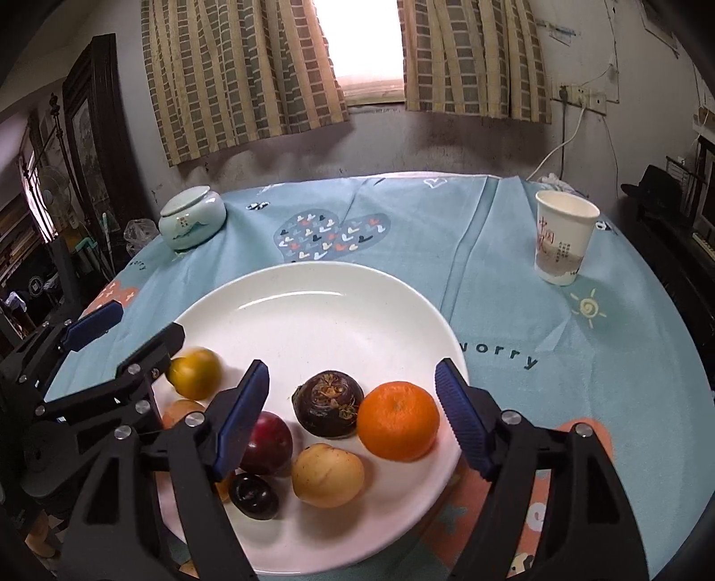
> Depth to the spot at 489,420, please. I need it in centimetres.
7.3 cm.
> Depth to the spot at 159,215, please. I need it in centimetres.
129.6 cm.
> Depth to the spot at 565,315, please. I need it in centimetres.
19.7 cm.
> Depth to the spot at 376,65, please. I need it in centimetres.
70.2 cm.
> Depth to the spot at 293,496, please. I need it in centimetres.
13.0 cm.
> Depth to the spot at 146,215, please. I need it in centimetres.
124.6 cm.
